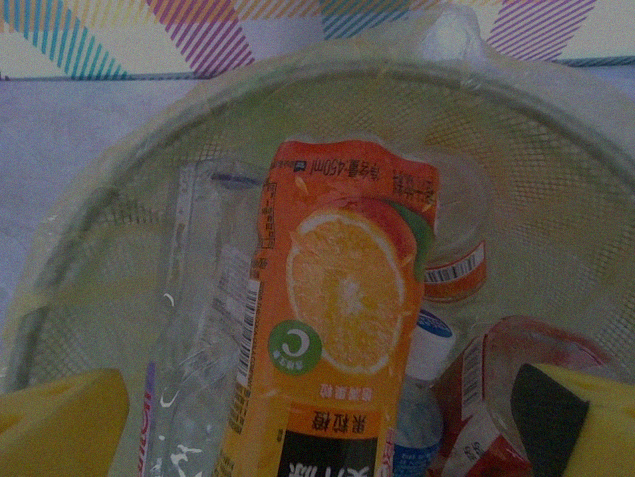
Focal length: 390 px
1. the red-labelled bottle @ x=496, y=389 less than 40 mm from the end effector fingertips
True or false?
False.
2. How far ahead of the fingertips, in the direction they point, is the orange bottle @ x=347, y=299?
26 mm or so.
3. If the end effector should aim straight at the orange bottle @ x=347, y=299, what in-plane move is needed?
The offset is 8 mm to the right and 7 mm up.
